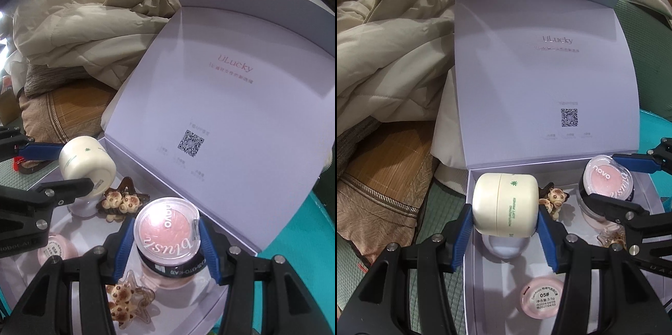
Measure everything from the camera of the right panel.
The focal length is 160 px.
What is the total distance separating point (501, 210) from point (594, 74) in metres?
0.157

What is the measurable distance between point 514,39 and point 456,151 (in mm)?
138

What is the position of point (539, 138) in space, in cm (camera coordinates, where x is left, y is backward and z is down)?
(-3.5, -15.3, -2.9)

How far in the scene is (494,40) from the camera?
118mm

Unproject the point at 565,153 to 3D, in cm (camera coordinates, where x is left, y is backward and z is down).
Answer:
(-6.4, -15.6, -1.5)

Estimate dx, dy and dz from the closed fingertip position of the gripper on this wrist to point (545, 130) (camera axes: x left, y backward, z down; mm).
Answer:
(-39, -19, -72)

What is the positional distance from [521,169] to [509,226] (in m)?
0.075

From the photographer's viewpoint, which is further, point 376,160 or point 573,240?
point 376,160

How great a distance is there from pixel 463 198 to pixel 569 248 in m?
0.167

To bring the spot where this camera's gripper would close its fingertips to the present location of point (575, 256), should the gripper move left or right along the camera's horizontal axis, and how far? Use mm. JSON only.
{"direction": "right", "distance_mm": 32}

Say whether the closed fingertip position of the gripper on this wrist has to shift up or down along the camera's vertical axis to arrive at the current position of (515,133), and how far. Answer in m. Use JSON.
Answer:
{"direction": "up", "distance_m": 0.069}

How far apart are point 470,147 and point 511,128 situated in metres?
0.048

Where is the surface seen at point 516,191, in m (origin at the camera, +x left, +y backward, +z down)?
(-0.009, -0.110, 0.017)

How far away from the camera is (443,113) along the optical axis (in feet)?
0.530

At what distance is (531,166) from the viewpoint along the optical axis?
6.53 inches

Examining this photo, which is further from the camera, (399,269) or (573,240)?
(573,240)

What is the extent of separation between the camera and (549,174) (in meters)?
0.174

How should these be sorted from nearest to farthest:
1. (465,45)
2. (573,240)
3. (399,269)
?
(399,269) < (573,240) < (465,45)

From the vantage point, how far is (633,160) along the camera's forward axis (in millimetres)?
133

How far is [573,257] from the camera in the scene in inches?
2.39

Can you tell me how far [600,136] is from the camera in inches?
5.70

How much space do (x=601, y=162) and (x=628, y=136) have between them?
5.1 centimetres

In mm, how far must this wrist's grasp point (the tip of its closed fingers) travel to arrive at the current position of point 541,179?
67

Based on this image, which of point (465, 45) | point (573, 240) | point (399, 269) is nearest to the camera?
point (399, 269)

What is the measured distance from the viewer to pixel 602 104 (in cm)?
13.2

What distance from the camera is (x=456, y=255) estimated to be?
0.069 m

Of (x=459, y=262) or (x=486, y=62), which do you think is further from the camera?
(x=486, y=62)
